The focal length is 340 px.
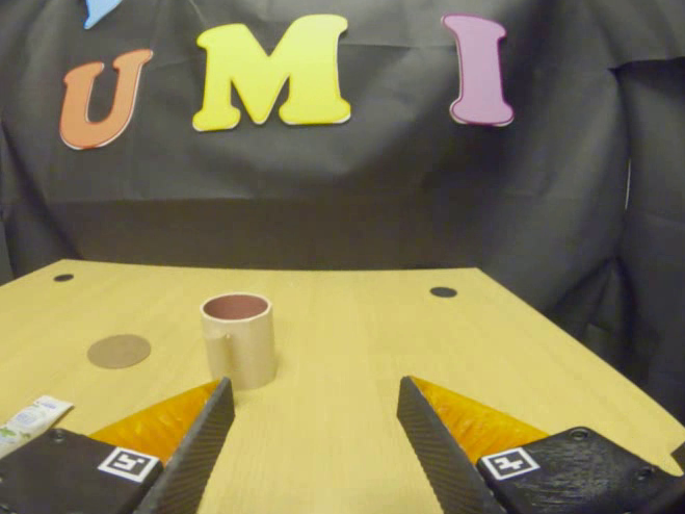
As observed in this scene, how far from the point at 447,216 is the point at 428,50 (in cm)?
43.1

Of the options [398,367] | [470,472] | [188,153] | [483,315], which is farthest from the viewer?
[188,153]

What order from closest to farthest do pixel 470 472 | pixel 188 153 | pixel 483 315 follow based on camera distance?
pixel 470 472
pixel 483 315
pixel 188 153

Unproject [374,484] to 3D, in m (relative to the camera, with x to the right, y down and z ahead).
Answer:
(0.031, 0.215, 0.214)

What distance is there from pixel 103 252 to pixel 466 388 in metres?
0.864

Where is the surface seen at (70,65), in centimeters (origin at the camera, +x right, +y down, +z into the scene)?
(-78.1, -62.1, 54.6)

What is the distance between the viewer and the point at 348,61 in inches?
23.83

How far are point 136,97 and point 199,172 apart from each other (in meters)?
0.296

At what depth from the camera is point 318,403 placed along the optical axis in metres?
0.326

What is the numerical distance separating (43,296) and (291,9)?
939 millimetres

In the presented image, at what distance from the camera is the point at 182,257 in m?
0.720

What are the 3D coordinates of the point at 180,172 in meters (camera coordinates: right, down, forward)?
(-0.359, -0.211, 0.655)

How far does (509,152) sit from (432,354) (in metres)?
0.536

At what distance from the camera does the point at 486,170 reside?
670 mm

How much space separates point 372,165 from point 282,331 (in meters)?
0.416

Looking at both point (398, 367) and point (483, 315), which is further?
point (483, 315)

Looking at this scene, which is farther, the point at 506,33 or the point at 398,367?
the point at 506,33

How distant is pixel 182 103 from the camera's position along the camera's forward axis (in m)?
0.620

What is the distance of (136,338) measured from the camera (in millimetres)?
414

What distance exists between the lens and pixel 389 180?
26.80 inches

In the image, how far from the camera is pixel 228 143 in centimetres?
64.9

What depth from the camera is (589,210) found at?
2.210ft

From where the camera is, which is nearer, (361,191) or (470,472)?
(470,472)
